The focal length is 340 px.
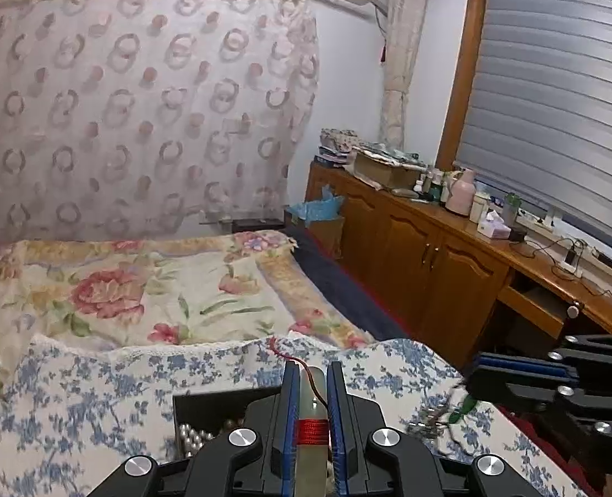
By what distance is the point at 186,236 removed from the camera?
210.8 centimetres

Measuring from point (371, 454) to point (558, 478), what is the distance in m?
0.440

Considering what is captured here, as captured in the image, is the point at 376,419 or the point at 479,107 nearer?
the point at 376,419

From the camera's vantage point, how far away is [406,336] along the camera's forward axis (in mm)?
998

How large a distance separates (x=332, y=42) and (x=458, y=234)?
1.571 m

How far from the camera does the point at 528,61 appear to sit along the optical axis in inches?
53.98

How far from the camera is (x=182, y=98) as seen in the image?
1741mm

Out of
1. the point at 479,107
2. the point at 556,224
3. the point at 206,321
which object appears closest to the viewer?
the point at 206,321

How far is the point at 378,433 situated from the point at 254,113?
6.978ft

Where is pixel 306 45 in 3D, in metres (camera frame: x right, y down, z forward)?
(-0.002, -1.333, 1.930)

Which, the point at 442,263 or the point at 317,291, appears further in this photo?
the point at 442,263

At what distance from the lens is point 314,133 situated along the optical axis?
89.62 inches

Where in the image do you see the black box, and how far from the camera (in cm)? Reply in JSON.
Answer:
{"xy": [199, 417], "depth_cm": 29.3}

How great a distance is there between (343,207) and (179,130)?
1.099m

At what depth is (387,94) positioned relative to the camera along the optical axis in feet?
6.687

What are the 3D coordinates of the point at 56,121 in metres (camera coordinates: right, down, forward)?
(-1.359, -0.746, 1.390)

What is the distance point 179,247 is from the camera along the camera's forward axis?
1.303 m

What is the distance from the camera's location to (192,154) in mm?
1911
